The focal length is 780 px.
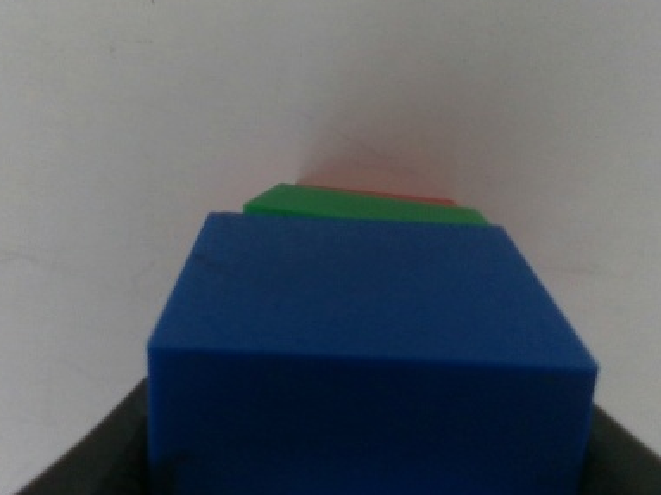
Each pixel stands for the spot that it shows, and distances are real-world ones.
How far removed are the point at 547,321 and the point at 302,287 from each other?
34 mm

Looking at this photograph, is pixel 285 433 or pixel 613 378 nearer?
pixel 285 433

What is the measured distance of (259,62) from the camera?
0.775 feet

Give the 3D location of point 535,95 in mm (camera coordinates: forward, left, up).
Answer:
(235, -61, 46)

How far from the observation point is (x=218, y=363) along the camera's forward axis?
0.092m

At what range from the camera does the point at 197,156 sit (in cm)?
24.2

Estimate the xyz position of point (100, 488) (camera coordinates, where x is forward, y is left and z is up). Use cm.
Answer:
(8.6, 2.5, -2.6)

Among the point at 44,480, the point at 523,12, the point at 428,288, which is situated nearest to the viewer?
the point at 44,480

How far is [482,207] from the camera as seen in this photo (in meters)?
0.242

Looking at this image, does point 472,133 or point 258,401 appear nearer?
point 258,401

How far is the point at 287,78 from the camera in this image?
0.237 meters

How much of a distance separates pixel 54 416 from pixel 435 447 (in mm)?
195

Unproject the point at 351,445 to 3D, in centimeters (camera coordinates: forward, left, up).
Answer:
(9.5, -0.2, -2.4)

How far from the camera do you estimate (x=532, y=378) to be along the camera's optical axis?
95mm

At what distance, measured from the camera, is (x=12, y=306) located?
252 millimetres

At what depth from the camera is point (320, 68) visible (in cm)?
23.6

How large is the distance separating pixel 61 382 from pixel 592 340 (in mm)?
171

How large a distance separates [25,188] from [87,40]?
0.166 ft

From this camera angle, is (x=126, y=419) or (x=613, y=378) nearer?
(x=126, y=419)

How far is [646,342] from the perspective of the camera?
9.73 inches

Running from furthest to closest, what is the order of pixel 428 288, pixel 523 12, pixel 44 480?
pixel 523 12 > pixel 428 288 > pixel 44 480

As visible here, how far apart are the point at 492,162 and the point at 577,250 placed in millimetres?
38

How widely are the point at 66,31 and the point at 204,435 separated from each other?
17.8 centimetres
